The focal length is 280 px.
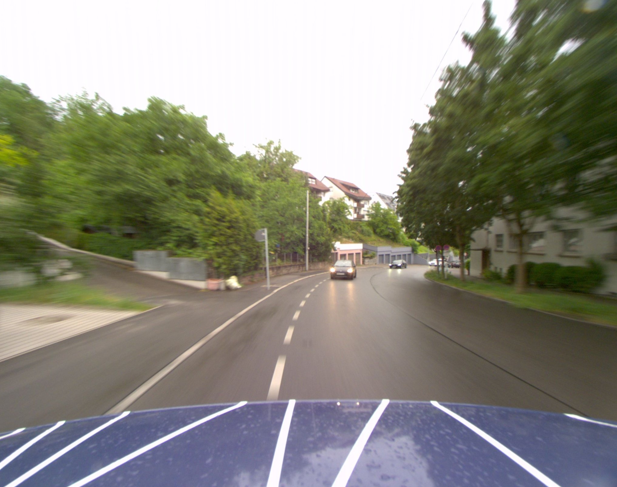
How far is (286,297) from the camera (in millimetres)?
11631

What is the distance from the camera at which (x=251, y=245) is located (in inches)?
622

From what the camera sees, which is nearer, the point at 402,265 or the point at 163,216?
the point at 163,216

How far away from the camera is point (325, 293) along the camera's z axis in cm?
1277

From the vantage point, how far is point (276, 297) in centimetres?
1144

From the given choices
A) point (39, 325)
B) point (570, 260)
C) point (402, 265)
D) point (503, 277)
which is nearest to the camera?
point (39, 325)

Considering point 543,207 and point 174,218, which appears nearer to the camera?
point 543,207

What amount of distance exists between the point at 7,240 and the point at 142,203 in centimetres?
784

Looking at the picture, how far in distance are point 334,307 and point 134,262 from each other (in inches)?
487

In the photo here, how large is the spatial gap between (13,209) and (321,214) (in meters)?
26.2

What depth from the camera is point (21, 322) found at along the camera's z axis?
19.3ft

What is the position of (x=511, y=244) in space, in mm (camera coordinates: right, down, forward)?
(15142, 110, 21767)

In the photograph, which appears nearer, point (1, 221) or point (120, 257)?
point (1, 221)

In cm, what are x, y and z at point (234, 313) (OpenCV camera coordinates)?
(-227, 212, 812)

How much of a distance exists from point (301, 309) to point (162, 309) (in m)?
4.31

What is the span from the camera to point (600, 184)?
8078 millimetres

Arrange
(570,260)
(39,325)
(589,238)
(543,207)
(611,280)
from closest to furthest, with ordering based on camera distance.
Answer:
(39,325)
(543,207)
(611,280)
(589,238)
(570,260)

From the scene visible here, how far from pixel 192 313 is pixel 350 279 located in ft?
46.9

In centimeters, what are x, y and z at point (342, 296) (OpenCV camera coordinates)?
(141, 230, 1175)

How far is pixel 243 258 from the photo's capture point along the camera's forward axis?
14307mm

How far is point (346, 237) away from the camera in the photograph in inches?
2371

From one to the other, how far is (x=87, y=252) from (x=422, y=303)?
19643 mm

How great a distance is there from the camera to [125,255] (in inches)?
604
